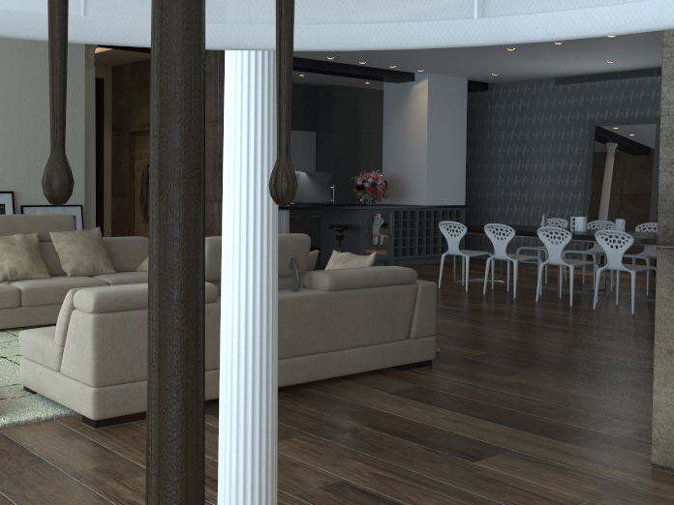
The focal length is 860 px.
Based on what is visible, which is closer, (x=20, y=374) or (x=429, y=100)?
(x=20, y=374)

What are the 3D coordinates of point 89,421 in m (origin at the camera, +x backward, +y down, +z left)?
(-4.44, 0.87, 1.27)

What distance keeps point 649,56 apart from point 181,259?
12.1 meters

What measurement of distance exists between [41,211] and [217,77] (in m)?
2.84

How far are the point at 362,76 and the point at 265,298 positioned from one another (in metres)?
10.8

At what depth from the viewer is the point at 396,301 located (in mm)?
5739

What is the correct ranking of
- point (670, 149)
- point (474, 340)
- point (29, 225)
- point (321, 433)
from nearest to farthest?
point (670, 149)
point (321, 433)
point (474, 340)
point (29, 225)

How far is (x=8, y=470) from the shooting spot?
375cm

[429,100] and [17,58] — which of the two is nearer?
[17,58]

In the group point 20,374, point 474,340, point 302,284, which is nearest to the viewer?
point 20,374

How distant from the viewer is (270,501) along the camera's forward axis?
2684 millimetres

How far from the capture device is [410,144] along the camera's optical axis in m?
13.6

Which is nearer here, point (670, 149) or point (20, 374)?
point (670, 149)

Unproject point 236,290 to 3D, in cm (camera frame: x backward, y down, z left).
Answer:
(-260, 12, 30)

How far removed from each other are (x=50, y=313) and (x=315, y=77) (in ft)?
25.7

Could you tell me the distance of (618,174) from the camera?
12.8 m

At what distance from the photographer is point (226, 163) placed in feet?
8.56

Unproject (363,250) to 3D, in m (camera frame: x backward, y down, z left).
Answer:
(-12.66, -0.04, -0.39)

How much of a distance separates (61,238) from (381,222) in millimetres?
5970

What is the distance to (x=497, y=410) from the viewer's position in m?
4.88

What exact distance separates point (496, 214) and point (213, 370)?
34.4ft

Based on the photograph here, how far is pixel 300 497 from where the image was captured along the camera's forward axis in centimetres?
350

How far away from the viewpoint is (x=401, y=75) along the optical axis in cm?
1326
